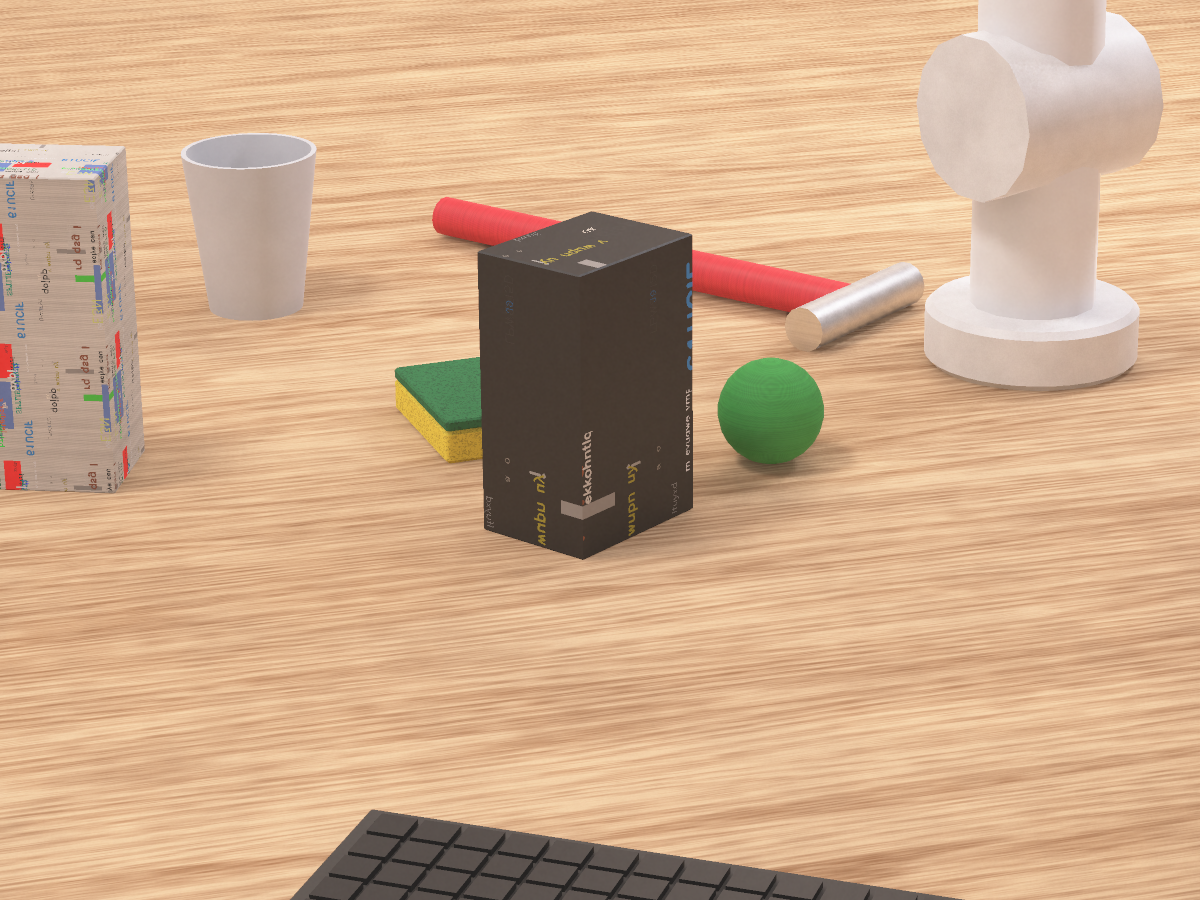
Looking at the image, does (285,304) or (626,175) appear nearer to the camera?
(285,304)

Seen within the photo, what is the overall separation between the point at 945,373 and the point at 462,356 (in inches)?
11.11

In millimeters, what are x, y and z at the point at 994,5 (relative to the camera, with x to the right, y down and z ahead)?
(219, -246, 1830)

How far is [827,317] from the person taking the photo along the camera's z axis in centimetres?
193.2

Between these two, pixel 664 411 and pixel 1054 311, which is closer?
pixel 664 411

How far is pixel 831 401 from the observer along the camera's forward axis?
1858mm

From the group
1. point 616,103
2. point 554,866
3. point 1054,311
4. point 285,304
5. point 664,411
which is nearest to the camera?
point 554,866

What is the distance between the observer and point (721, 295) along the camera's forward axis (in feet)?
6.647

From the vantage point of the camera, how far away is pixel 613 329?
5.318 ft

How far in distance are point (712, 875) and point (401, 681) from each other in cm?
26.1

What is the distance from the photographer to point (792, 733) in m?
1.455

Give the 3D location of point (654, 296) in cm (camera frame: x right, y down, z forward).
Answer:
(2.7, -7.6, 164.1)

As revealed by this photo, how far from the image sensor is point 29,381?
1719mm

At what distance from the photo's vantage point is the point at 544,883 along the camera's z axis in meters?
1.293

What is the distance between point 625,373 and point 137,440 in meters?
0.299

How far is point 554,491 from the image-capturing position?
1.643 metres

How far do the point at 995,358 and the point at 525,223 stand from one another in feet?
1.233
